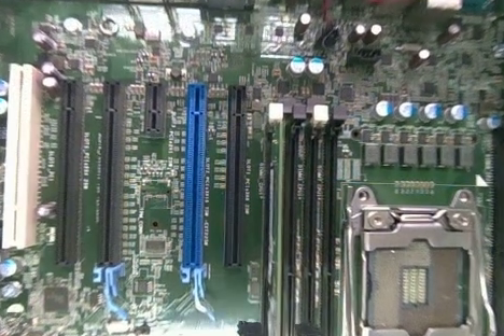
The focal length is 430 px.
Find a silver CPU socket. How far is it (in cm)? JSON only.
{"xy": [417, 311], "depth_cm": 22.5}
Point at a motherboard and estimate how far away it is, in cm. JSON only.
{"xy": [348, 171], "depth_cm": 22.7}
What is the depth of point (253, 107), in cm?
22.3
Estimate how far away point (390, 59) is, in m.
0.231
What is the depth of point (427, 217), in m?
0.225
